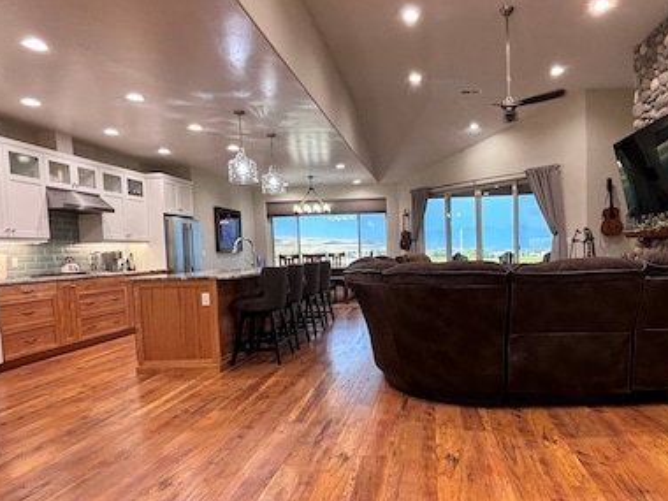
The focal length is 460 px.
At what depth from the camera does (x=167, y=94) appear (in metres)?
4.78

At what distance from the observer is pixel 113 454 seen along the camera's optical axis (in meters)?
2.62

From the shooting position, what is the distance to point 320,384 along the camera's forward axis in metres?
3.70

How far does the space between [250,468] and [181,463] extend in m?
0.38

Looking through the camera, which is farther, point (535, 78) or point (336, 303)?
point (336, 303)

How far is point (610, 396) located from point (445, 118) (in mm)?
5521

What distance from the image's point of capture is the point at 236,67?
397cm

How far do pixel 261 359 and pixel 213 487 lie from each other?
264cm

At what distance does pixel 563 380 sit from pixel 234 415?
2.14 m

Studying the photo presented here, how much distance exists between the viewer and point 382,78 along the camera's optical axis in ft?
19.3

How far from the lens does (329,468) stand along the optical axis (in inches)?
85.8

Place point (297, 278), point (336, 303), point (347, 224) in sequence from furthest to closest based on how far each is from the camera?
point (347, 224) → point (336, 303) → point (297, 278)

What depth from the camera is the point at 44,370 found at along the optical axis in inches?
196

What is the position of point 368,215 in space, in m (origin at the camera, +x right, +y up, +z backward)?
(0.98, 0.84, -11.55)

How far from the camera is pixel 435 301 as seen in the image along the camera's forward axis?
9.04ft

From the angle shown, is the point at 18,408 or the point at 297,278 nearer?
the point at 18,408

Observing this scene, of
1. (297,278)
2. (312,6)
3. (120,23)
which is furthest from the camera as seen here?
(297,278)

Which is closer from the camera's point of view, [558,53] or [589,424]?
[589,424]

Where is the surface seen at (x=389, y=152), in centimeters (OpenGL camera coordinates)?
(117, 190, -901)

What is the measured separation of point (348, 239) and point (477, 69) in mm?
6644

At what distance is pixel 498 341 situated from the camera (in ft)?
8.81

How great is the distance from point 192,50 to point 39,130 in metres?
3.76

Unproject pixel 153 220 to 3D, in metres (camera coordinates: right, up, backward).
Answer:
(-2.72, 0.43, -7.88)
